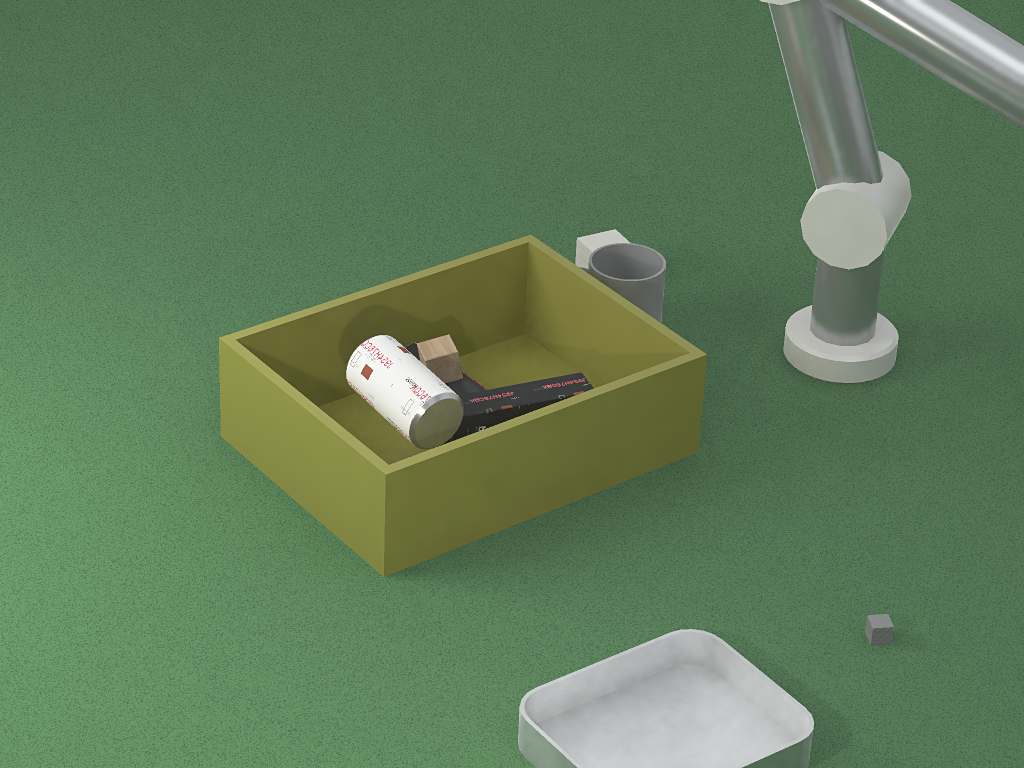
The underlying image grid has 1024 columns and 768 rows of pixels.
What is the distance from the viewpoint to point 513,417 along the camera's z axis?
288.7cm

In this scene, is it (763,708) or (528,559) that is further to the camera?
(528,559)

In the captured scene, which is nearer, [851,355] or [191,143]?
[851,355]

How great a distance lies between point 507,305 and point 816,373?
34.6 centimetres

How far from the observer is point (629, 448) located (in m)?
2.907

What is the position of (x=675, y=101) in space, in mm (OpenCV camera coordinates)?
(211, -365, 3676)

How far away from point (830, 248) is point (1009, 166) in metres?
0.611

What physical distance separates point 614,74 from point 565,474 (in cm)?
100.8

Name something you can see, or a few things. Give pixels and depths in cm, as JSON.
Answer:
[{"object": "cube", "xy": [441, 358], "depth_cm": 295.5}, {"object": "block", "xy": [879, 629], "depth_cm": 269.6}]

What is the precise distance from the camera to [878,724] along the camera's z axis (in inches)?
102.53

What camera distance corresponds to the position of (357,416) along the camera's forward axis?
300.5 centimetres

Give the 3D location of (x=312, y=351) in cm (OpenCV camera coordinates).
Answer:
(-20.9, -3.4, 297.7)

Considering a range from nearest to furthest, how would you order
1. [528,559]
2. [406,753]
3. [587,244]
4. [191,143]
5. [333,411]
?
1. [406,753]
2. [528,559]
3. [333,411]
4. [587,244]
5. [191,143]

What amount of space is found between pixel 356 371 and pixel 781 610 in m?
0.490

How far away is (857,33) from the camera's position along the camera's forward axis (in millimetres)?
3874

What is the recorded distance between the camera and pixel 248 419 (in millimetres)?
2905

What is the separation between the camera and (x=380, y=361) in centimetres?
284.6

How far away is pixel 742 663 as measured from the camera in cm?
261.2
